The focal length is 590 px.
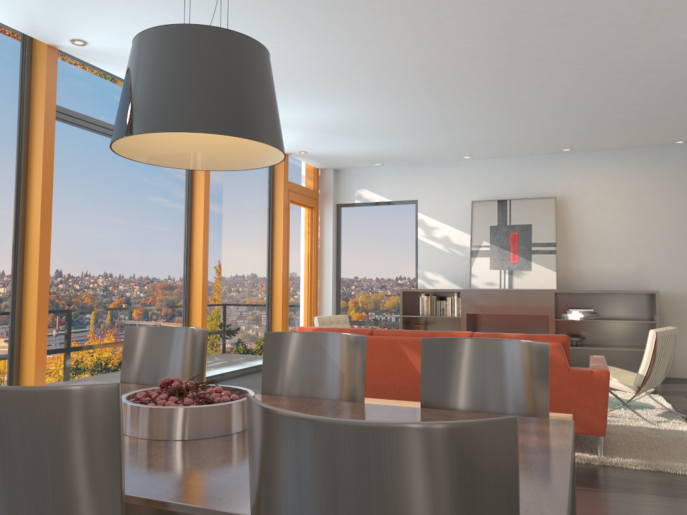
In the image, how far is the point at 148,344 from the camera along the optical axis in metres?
2.89

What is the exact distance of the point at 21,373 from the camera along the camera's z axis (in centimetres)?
477

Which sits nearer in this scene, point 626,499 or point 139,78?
point 139,78

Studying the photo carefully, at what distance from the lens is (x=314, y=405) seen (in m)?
2.27

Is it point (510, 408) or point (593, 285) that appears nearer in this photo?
point (510, 408)

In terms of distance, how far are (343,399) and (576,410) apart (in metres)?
2.22

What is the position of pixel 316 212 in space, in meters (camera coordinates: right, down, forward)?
(-0.45, -0.65, 9.79)

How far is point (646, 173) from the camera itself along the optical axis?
8.23 metres

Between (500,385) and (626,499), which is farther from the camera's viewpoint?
(626,499)

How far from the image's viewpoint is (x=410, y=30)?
458cm

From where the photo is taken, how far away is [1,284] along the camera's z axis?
4.68 m

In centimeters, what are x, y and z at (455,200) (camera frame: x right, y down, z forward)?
(173, -80, 921)

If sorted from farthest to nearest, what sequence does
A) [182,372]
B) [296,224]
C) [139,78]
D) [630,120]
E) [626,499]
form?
1. [296,224]
2. [630,120]
3. [626,499]
4. [182,372]
5. [139,78]

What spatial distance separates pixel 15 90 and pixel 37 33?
50cm

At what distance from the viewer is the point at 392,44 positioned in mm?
4846

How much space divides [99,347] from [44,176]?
67.3 inches

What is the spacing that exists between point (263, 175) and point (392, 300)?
289cm

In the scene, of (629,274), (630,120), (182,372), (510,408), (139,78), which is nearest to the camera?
(139,78)

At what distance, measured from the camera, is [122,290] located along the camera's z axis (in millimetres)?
5906

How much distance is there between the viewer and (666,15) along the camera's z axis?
430 cm

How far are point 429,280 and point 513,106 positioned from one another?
3.52 m

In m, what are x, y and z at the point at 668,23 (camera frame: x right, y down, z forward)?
(2.42, -1.70, 4.42)

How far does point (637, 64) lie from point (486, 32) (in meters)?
1.61
